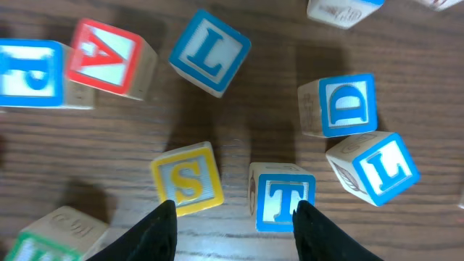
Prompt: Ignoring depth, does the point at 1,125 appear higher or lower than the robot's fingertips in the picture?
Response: higher

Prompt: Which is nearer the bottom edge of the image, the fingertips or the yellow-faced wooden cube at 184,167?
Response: the fingertips

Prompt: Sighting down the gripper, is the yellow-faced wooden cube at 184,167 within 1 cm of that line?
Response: no

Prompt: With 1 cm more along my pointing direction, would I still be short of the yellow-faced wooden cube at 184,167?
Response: yes

